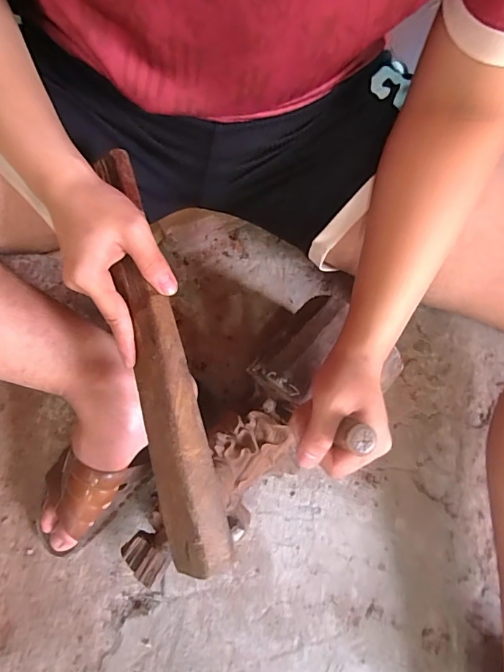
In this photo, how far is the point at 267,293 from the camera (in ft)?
1.921

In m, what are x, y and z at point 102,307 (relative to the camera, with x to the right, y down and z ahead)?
(-0.119, -0.022, 0.327)

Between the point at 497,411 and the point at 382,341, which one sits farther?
the point at 497,411

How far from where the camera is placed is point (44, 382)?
1.297 feet

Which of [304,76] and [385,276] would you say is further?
[385,276]

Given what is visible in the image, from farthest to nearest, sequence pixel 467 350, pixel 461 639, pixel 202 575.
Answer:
pixel 467 350
pixel 461 639
pixel 202 575

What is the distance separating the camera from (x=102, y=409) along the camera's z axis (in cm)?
40.0

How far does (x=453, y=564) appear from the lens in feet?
1.644

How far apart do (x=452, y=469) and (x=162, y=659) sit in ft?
1.316

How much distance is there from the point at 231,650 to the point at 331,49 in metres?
0.548

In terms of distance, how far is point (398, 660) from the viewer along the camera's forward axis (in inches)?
17.96

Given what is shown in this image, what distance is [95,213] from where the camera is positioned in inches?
12.30

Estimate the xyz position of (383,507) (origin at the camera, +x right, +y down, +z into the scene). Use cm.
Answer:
(15.3, 20.3, 50.8)

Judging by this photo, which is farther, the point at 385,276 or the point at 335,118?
the point at 335,118

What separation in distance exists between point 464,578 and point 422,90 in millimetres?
506

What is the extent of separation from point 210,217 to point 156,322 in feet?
0.887

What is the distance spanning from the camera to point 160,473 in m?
0.331

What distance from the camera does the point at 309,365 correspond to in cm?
43.4

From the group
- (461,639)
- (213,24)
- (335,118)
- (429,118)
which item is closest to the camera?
(213,24)

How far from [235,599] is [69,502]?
0.212 metres

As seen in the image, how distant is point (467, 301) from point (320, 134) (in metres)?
0.225

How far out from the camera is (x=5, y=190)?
1.243 ft

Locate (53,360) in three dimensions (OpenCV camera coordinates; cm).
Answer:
(-19.2, 2.5, 39.3)
